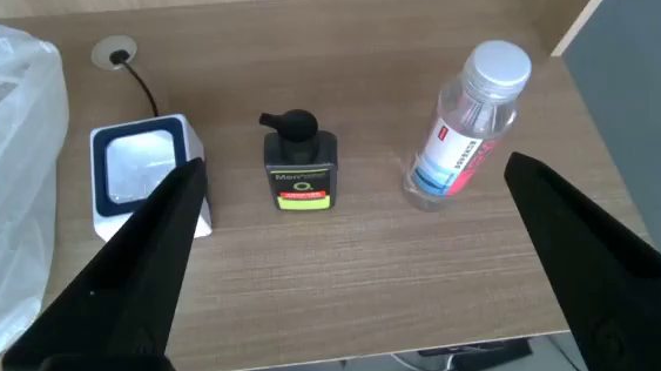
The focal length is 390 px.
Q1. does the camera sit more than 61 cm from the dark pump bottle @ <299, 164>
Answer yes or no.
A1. no

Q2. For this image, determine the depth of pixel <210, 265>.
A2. I'd say 38.5 cm.

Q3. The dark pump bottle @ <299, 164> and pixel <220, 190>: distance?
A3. Looks like 13.2 cm.

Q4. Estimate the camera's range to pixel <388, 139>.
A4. Approximately 46.7 cm.

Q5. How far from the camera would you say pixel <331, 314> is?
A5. 37.3 cm or so.

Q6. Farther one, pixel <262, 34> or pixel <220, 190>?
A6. It's pixel <262, 34>.

